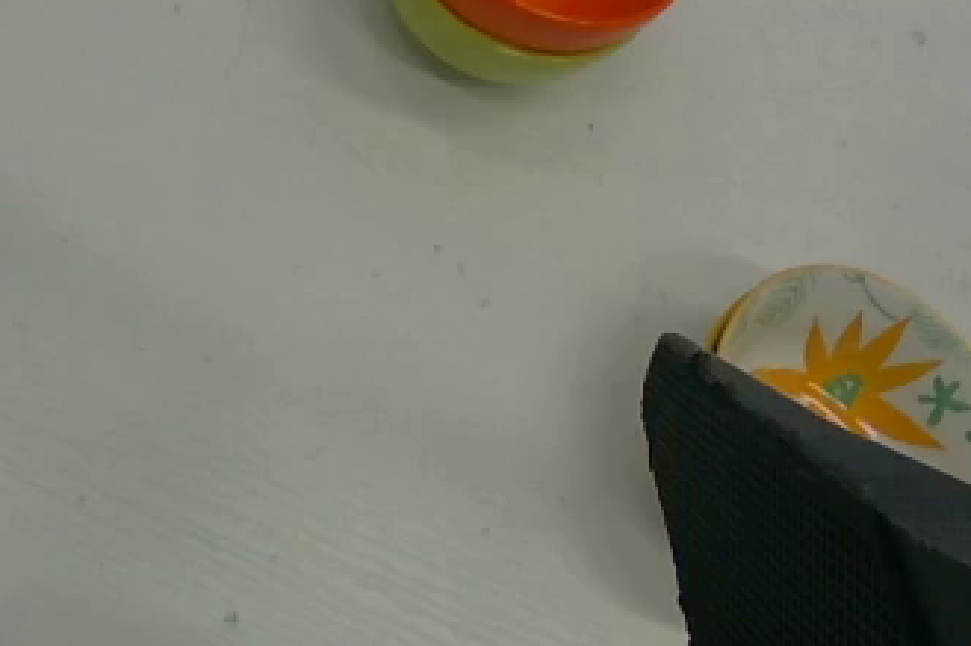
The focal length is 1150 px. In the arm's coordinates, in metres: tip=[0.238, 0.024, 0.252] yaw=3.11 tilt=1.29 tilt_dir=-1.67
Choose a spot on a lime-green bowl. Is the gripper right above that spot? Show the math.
Lime-green bowl: at (458, 39)
Where the gripper would land: (120, 622)
Error right in the image ≈ 0.100 m
Error up in the image ≈ 0.198 m
Image right, in the arm's axes = (cos(yaw), sin(yaw)) = (cos(3.11), sin(3.11)) = (-1.000, 0.032)
Image up, in the arm's axes = (-sin(yaw), cos(yaw)) = (-0.032, -1.000)
Move = error right * image right + error up * image up = 0.100 * (-1.000, 0.032) + 0.198 * (-0.032, -1.000) = (-0.106, -0.195) m
Target = tip + move = (0.238, 0.024) + (-0.106, -0.195) = (0.132, -0.171) m
Distance to move = sqrt((-0.106)^2 + (-0.195)^2) = 0.222 m
Lined up (within 0.02 m)? 0.222 >= 0.02, so no
